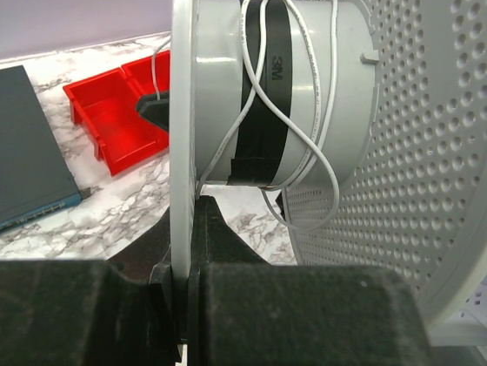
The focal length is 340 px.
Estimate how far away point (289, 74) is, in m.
0.118
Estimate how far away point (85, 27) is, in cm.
73.5
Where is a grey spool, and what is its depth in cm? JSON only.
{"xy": [410, 218], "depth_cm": 9.9}
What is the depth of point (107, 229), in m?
0.606
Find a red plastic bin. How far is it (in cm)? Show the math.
Location: (103, 100)
Endpoints: (106, 73), (137, 162)
Apparent span = sqrt((137 - 106)^2 + (162 - 73)^2) = 94 px
Real span: about 18.4 cm
Depth = focal length * real span / apparent span = 340 * 18.4 / 94 = 66.6 cm
